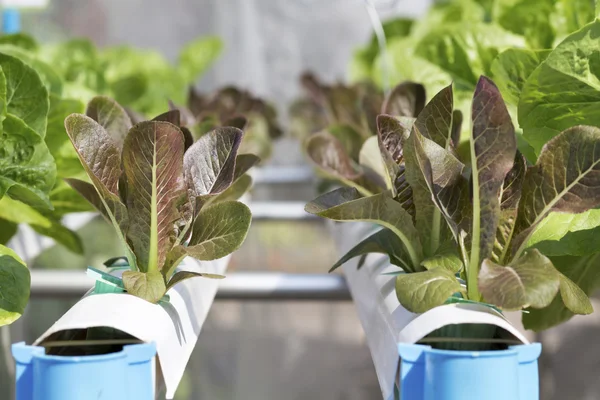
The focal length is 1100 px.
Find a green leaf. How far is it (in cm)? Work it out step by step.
Pixel: (488, 169)
Opposite edges: (474, 299), (494, 85)
Size in pixels = √((494 - 474)² + (299 - 85)²) = 215 px
Actual size ≈ 15.7 cm
Distance from the camera = focal length × actual size / size in pixels = 1100 × 15.7 / 215 = 80.3 cm
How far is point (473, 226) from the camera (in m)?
0.812
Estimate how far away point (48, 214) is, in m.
1.109
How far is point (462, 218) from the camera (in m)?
0.835
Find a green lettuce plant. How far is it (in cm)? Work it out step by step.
Pixel: (161, 191)
Opposite edges: (89, 103), (217, 277)
Size in pixels = √((217 - 89)² + (277 - 103)²) = 216 px
Actual size ≈ 16.9 cm
Distance from the camera = focal length × actual size / size in pixels = 1100 × 16.9 / 216 = 86.1 cm
